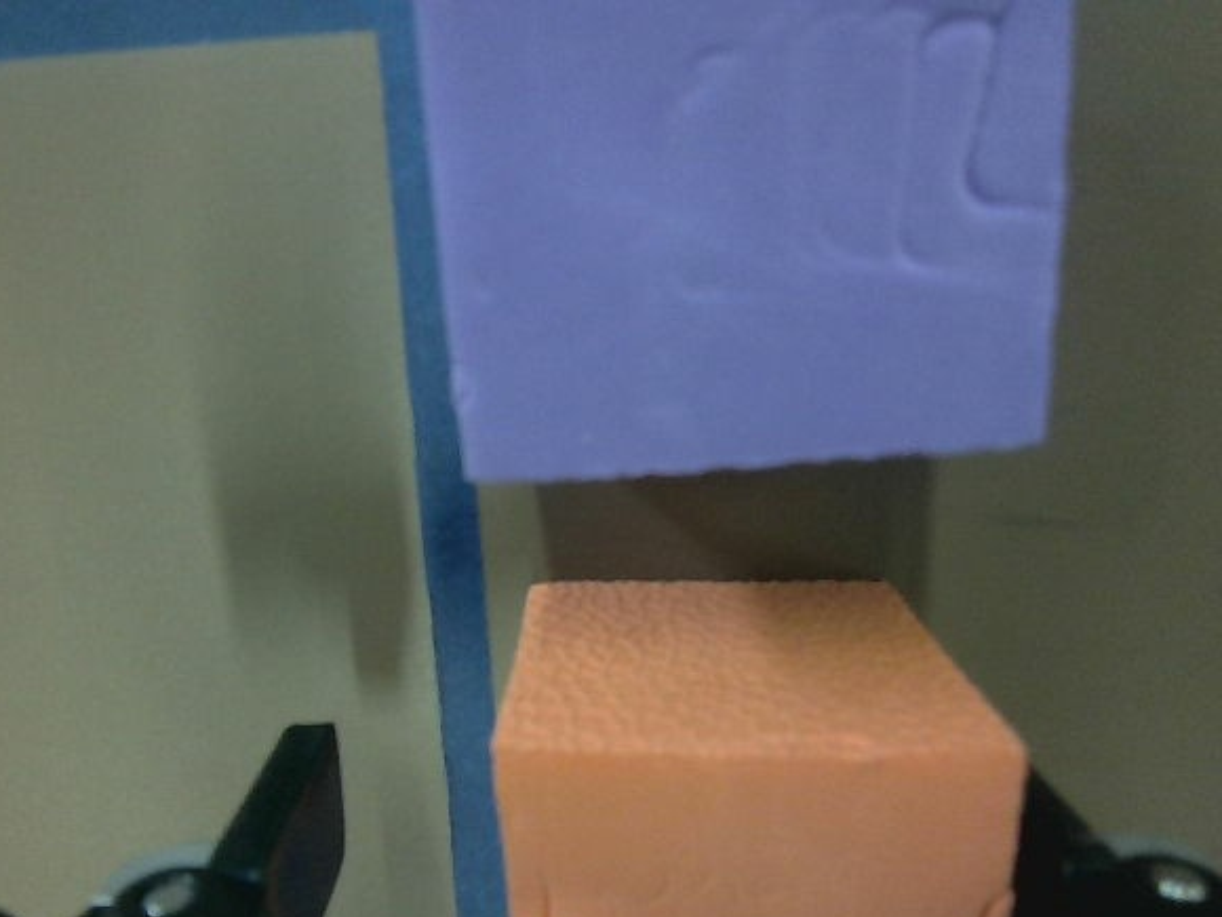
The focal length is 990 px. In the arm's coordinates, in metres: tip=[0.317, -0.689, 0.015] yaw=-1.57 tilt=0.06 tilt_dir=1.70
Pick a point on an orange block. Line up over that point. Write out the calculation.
Orange block: pixel (761, 791)
Spot straight below the gripper: (635, 742)
Error right in the picture ≈ 0.014 m
Error up in the picture ≈ 0.017 m (measured parallel to the ground, though from here the point appears below the landing spot)
Picture right, in the arm's axes = (cos(yaw), sin(yaw)) = (cos(-1.57), sin(-1.57)) = (0.001, -1.000)
Picture up, in the arm's axes = (-sin(yaw), cos(yaw)) = (1.000, 0.001)
Move = error right × picture right + error up × picture up = 0.014 × (0.001, -1.000) + 0.017 × (1.000, 0.001) = (0.017, -0.014) m
New position = tip + move = (0.317, -0.689) + (0.017, -0.014) = (0.334, -0.703) m
Length of the move = √(0.017² + (-0.014)²) = 0.022 m
Lined up before moving (within 0.02 m)? 0.022 ≥ 0.02, so no
